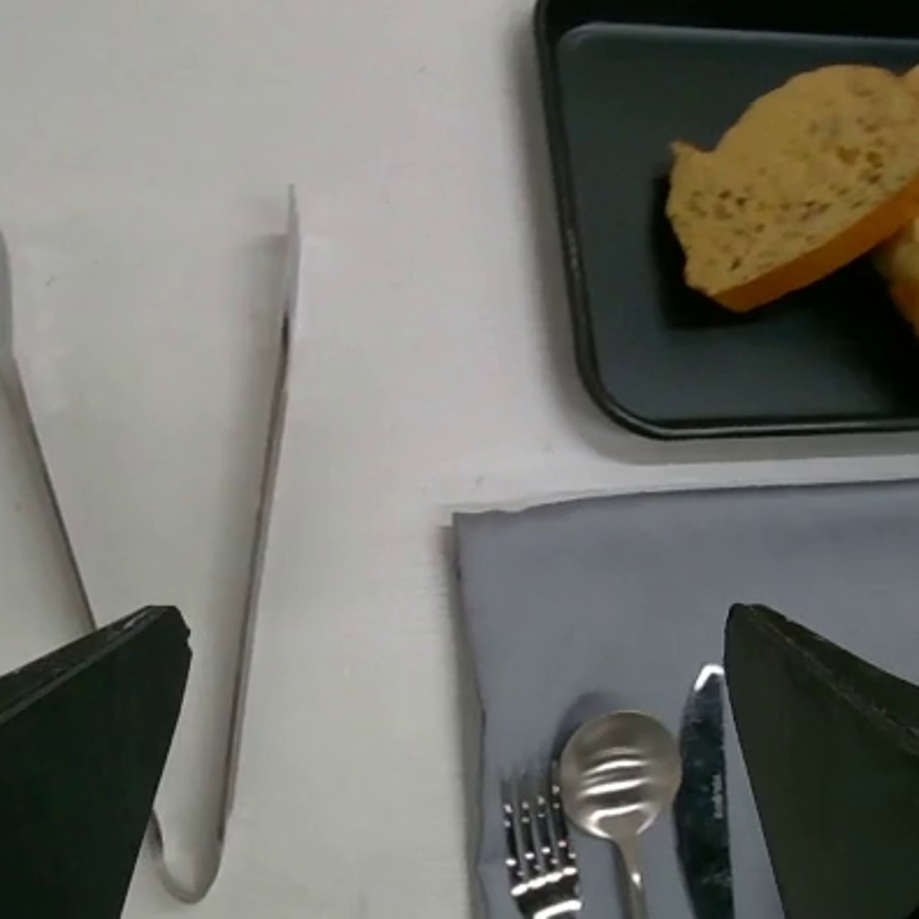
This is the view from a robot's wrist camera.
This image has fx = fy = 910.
To slide the black tray @ (655, 54) away from the centre of the photo, which side of it should I push, left or right?
Answer:
Left
To centre the black tray @ (655, 54) by trimming the frame, which side should I trim, left or right?
Answer:
Left
